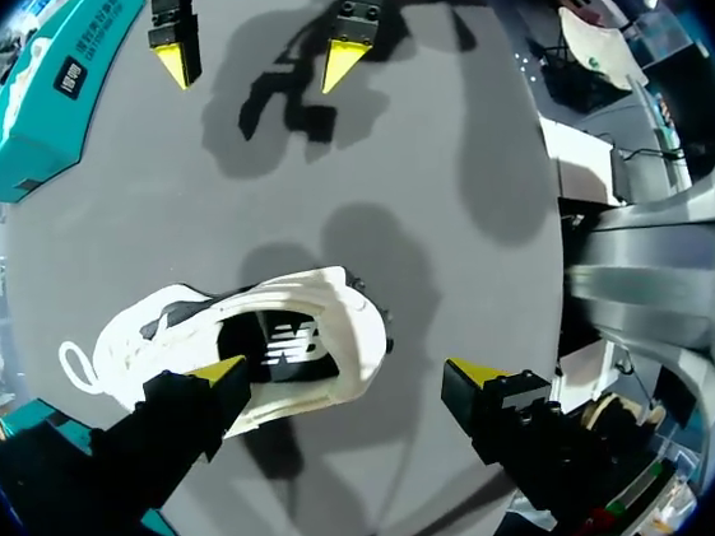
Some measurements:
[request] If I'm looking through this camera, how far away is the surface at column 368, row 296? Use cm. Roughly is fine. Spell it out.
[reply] Twenty-four centimetres.
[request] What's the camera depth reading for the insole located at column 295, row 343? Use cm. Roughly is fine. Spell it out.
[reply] Nineteen centimetres.
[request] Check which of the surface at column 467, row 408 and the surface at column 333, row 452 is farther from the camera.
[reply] The surface at column 333, row 452.
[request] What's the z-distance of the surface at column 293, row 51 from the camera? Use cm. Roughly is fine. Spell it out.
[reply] Twenty-two centimetres.
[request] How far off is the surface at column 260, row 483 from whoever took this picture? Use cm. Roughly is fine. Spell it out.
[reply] Twenty-three centimetres.
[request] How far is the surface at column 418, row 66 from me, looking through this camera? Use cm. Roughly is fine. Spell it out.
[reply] Twenty-three centimetres.
